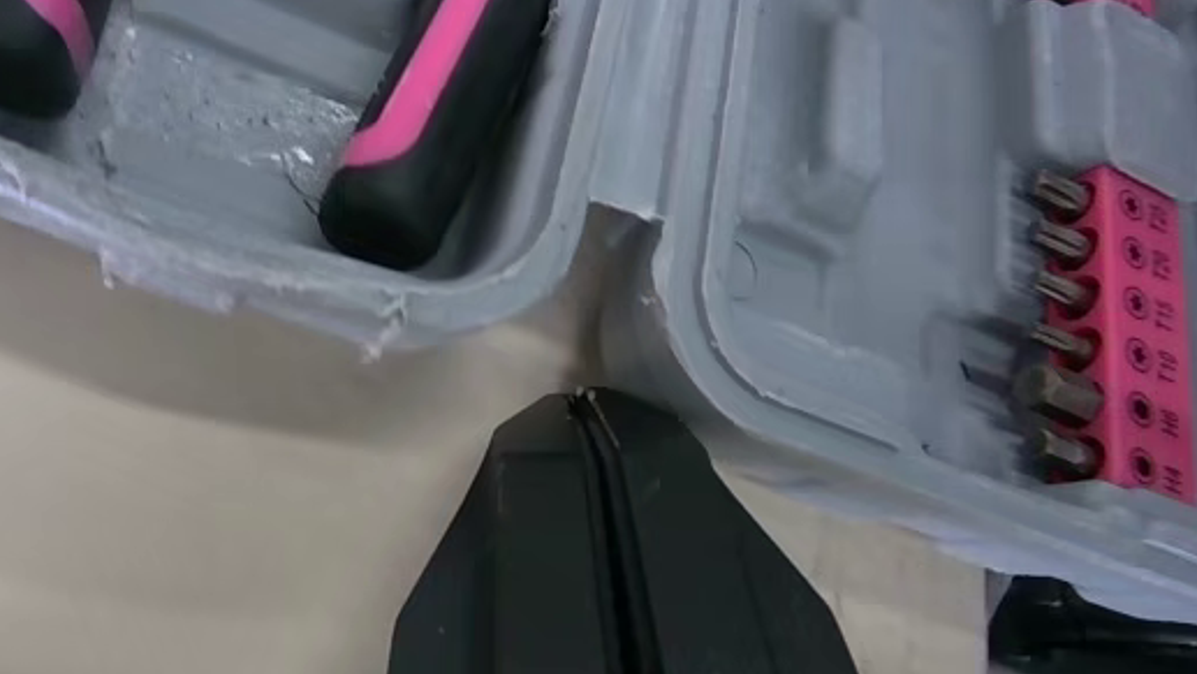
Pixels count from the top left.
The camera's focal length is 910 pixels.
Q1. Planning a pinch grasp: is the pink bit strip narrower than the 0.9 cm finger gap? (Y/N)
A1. N

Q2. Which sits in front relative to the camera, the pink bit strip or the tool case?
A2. the tool case

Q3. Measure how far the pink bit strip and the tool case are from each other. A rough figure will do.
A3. 7 cm

